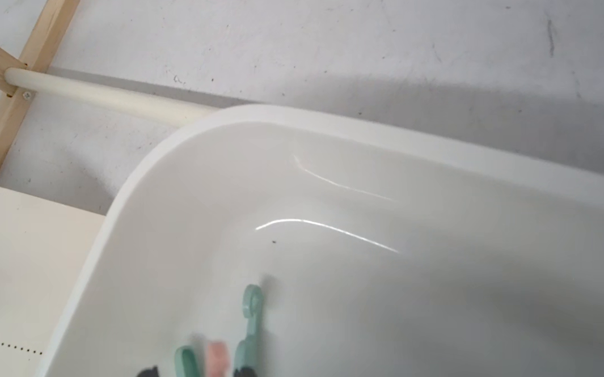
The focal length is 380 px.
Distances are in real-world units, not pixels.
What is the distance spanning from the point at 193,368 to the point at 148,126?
0.127 metres

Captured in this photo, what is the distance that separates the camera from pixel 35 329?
0.166m

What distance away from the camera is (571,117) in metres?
0.149

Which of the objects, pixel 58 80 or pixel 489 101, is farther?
pixel 58 80

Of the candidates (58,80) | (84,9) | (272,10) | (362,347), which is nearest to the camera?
(362,347)

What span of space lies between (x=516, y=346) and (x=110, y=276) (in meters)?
0.125

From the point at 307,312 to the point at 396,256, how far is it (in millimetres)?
37

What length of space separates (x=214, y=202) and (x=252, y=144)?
0.119ft

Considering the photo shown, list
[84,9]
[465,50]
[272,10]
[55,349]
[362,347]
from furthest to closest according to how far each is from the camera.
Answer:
[84,9] → [272,10] → [465,50] → [362,347] → [55,349]

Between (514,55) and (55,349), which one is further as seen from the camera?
(514,55)

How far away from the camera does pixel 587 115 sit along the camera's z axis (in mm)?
148

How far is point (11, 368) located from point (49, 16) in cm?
25.4

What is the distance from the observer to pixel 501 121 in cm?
15.5

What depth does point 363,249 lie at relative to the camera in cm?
15.3

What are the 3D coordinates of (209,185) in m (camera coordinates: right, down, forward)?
(-0.035, -0.001, 0.137)

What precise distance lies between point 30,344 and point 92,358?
2.94 inches

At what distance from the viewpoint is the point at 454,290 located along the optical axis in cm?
14.0

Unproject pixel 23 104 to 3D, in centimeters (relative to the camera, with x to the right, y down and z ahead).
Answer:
(-22.1, -6.3, 25.7)

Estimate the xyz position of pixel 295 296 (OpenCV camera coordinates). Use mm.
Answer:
(-4, 39, 155)

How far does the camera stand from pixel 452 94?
162 mm

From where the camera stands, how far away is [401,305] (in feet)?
0.472

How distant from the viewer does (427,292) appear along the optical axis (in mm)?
142

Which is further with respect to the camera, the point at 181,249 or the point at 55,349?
the point at 181,249
